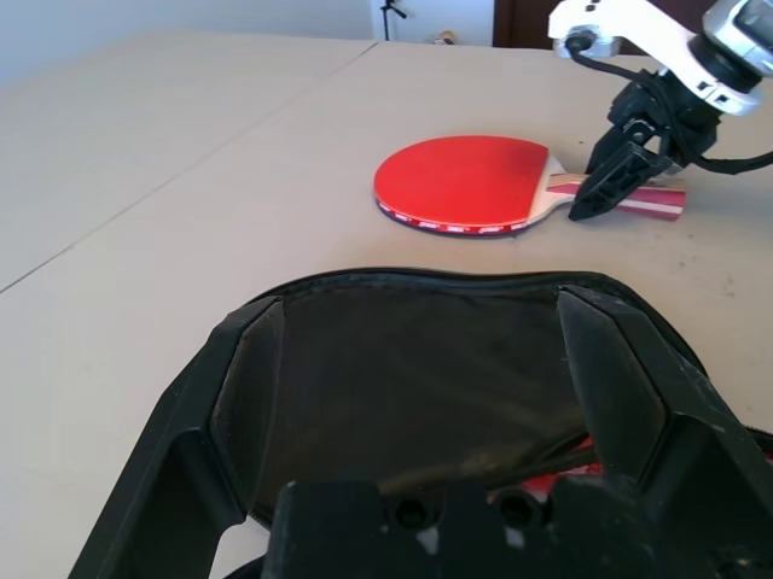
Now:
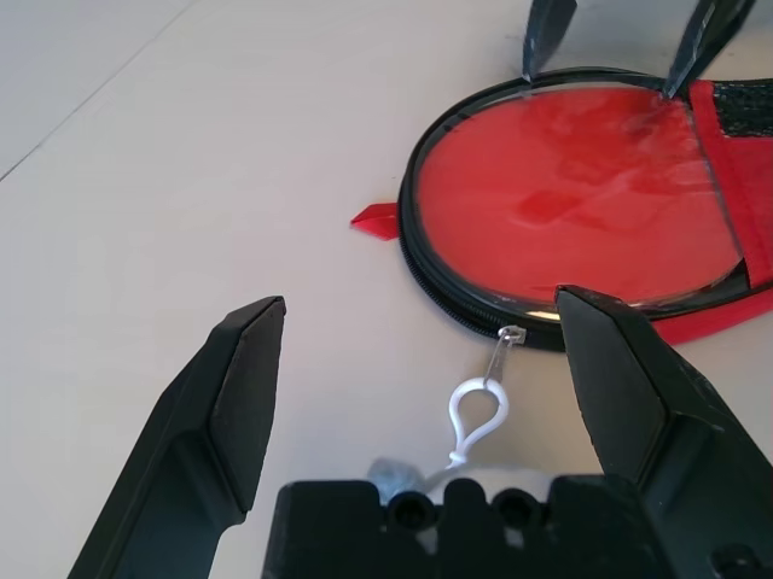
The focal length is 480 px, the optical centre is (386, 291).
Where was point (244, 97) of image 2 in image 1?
[250, 233]
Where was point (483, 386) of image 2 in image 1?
hidden
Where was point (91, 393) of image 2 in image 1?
[51, 520]
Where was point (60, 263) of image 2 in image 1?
[47, 375]
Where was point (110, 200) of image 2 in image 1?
[108, 317]
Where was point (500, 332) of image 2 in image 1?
hidden
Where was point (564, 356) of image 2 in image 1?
hidden
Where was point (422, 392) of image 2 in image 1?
hidden
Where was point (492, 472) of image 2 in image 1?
out of view
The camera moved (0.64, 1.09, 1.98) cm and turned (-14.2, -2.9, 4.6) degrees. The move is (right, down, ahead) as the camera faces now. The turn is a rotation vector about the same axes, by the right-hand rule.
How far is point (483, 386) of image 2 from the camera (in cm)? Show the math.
Same point in image 1: hidden, so can't triangulate
Depth ~ 21.3 cm
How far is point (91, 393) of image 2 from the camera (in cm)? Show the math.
Same point in image 1: (51, 520)
Lens distortion: small
Without the rotation = (51, 520) rotated by (14.2, 2.9, -4.6) degrees = (124, 404)
Parallax in x = 124 - 91 = 33 px
Pixels from centre = 124 - 386 = -262 px
Depth = (focal length * move right - pixels from centre * move ahead) / parallax = (480 * 0.64 - (-262) * 1.98) / 33 = (307.2 - (-518.76)) / 33 = 825.96 / 33 = 25.0 cm
